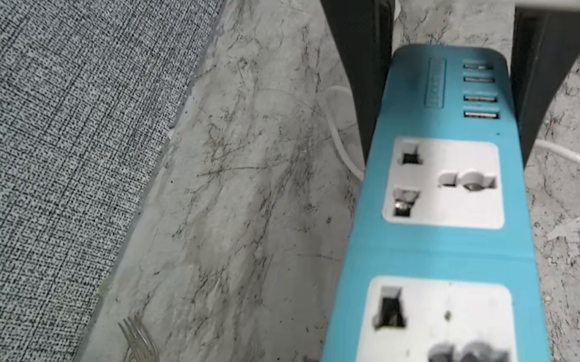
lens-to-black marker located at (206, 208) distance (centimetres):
Not in this picture.
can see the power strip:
1.
